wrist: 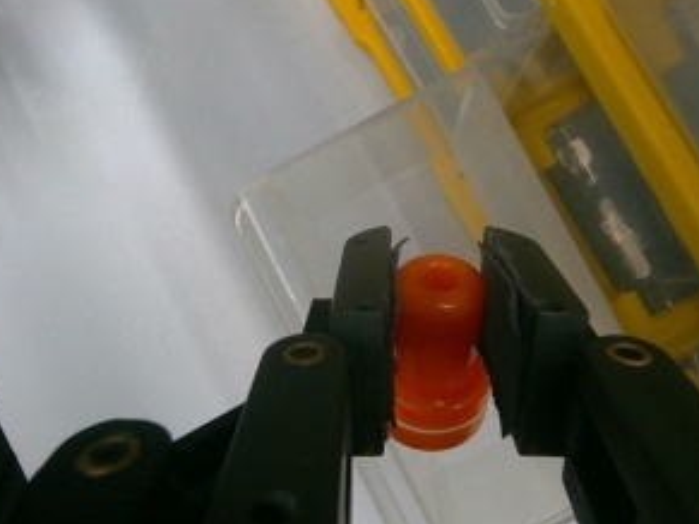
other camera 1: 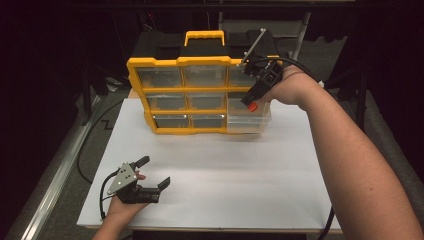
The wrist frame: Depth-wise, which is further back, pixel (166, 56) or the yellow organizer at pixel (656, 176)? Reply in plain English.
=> Between pixel (166, 56) and the yellow organizer at pixel (656, 176), the more distant from the lens is pixel (166, 56).
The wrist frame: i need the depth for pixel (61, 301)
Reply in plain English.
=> The estimated depth of pixel (61, 301) from the camera is 34.7 centimetres.
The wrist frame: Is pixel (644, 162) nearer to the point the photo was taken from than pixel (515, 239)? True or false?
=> false
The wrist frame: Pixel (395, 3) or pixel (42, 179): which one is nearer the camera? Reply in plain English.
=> From the camera's viewpoint, the closer of pixel (395, 3) and pixel (42, 179) is pixel (395, 3).
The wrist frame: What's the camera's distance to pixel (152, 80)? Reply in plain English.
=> Looking through the camera, pixel (152, 80) is about 35.5 centimetres away.
